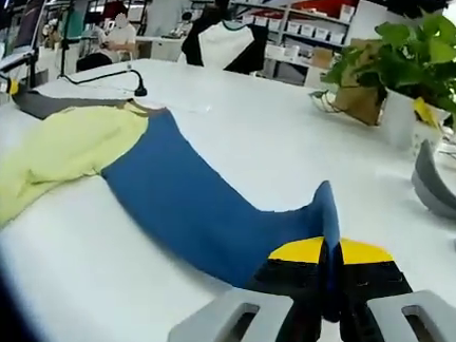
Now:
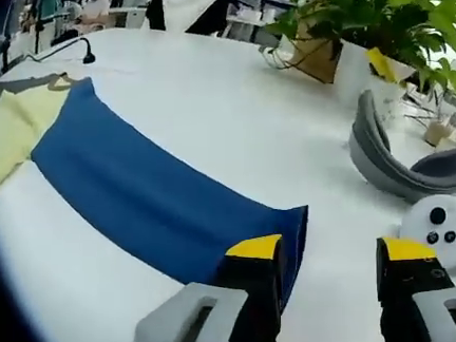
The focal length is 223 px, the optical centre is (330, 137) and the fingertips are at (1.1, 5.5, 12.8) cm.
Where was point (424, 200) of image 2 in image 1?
out of view
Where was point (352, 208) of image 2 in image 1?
[420, 230]
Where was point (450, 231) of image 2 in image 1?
out of view
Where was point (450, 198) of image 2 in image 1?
out of view
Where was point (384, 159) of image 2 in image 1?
[444, 192]
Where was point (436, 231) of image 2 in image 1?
out of view
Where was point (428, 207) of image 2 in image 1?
out of view
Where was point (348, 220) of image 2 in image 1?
[421, 237]
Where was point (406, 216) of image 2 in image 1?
out of view
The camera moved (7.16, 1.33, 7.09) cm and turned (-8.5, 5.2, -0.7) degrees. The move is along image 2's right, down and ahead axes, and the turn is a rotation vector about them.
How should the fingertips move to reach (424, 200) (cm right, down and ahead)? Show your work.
Same point in image 1: out of view, so can't triangulate
Depth by eye ≈ 18.1 cm
Right of the camera ≈ 8.4 cm
Down from the camera ≈ 5.6 cm
Offset = (right, down, depth) - fingertips = (8.4, 5.6, 18.1) - (1.1, 5.5, 12.8) = (7.3, 0.1, 5.3) cm
Would the fingertips close on that exact spot? no
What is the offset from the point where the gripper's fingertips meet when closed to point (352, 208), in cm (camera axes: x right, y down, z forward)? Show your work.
Same point in image 1: (420, 230)
Lens distortion: too large to triangulate
Depth by eye ≈ 20.2 cm
Right of the camera ≈ 2.0 cm
Down from the camera ≈ 6.7 cm
Offset = (right, down, depth) - fingertips = (2.0, 6.7, 20.2) - (1.1, 5.5, 12.8) = (0.9, 1.2, 7.4) cm
Would the fingertips close on that exact spot? no
